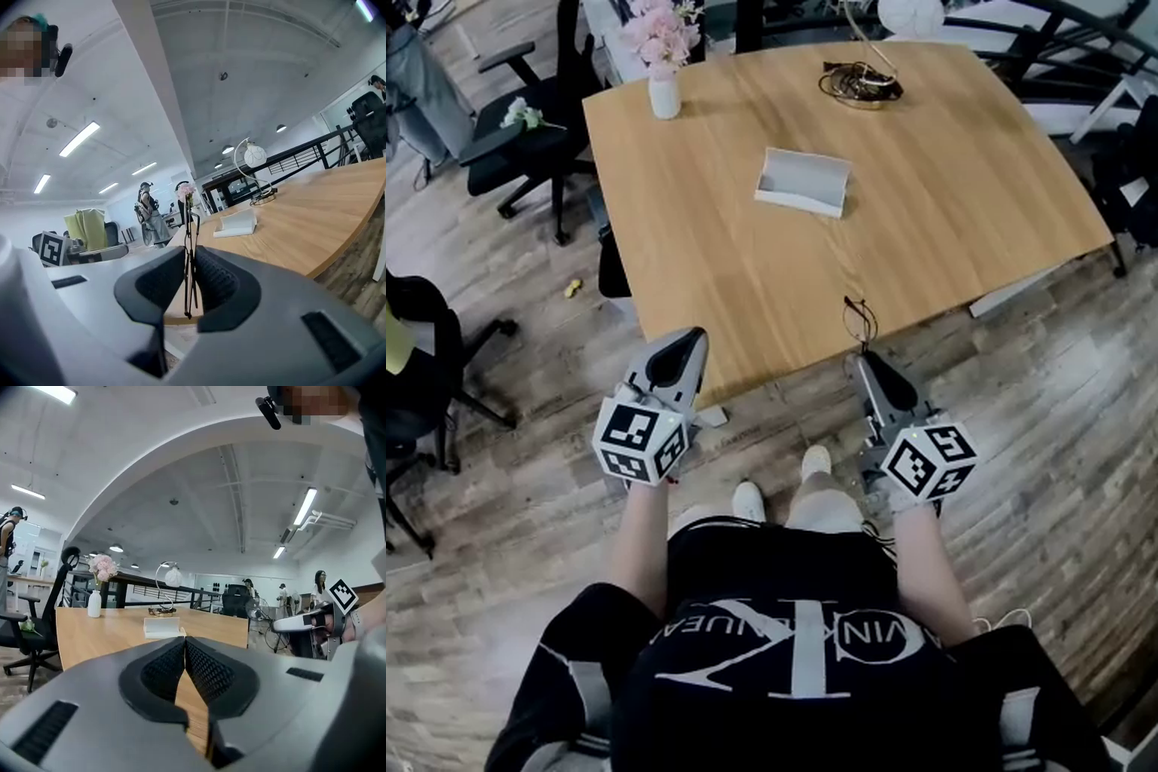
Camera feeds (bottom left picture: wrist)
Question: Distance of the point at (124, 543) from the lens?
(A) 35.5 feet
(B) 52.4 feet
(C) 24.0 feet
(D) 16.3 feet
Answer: (D)

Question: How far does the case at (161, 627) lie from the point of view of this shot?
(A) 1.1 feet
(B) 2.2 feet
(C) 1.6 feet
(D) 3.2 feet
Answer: (C)

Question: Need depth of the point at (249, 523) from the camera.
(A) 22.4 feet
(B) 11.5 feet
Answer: (B)

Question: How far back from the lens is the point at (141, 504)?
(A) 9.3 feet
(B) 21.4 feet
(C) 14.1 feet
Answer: (A)

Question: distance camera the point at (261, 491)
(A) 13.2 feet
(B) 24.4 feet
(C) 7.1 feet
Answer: (C)

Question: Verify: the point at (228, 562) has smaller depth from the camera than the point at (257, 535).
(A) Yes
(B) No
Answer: (B)

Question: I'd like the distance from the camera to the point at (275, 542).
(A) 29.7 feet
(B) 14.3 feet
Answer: (B)

